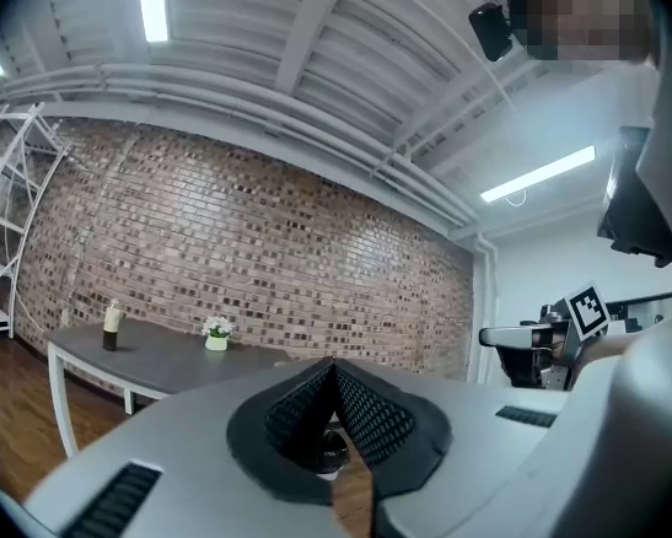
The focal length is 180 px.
Depth of pixel column 419, row 337 from the viewer?
A. 2.01 m
B. 1.36 m
C. 0.92 m
Answer:
A.
Depth order question: does pixel column 354, row 194 come after pixel column 250, row 290 going away from the camera?
A. No
B. Yes
Answer:
B.
Is pixel column 453, row 133 nearer than 3 m to the camera or not?
A. Yes
B. No
Answer:
A.
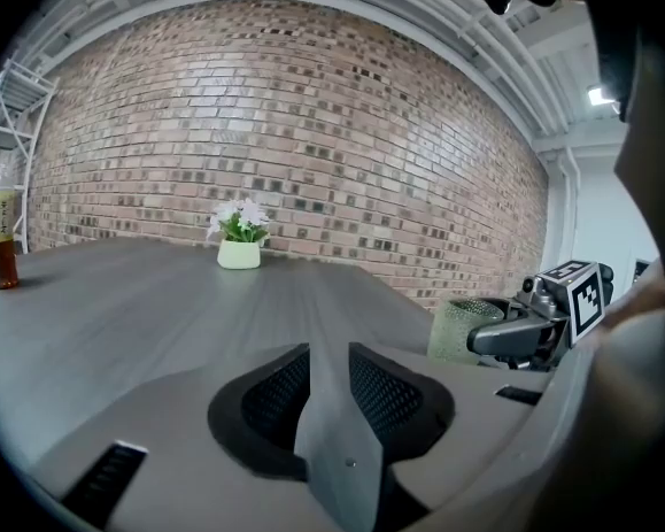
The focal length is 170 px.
Depth of pixel column 249, row 342 from the viewer?
A. 0.20 m
B. 0.39 m
C. 0.10 m
Answer:
A.
Depth order question: does pixel column 365, row 377 come after pixel column 229, row 195 going away from the camera?
A. Yes
B. No
Answer:
B.
Is pixel column 464, row 167 nearer than 0.49 m to the camera or not?
A. Yes
B. No
Answer:
B.
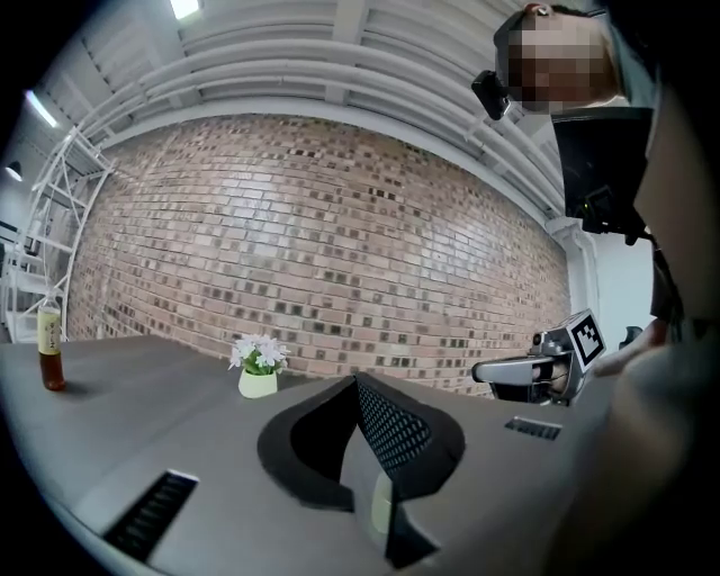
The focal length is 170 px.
Depth of pixel column 226, row 344 from the viewer?
A. 0.63 m
B. 0.41 m
Answer:
A.
Depth order question: does pixel column 496, row 368 come after pixel column 433, row 224 going away from the camera?
A. No
B. Yes
Answer:
A.
Is pixel column 380, row 194 nearer than 2 m to the camera or not?
A. Yes
B. No
Answer:
A.
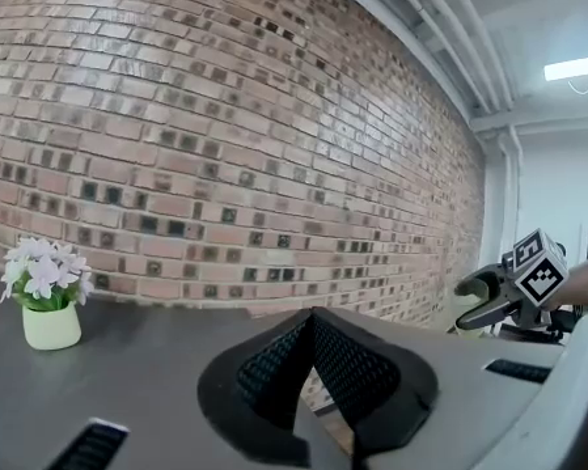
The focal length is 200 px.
Depth of pixel column 407, row 51 from the viewer?
A. 3.73 m
B. 1.39 m
C. 2.28 m
D. 0.85 m
Answer:
D.
Depth order question: does pixel column 274, row 271 come after pixel column 440, row 49 going away from the camera?
A. No
B. Yes
Answer:
A.
Is pixel column 413, row 43 nearer than 2 m to the camera or not?
A. Yes
B. No
Answer:
A.
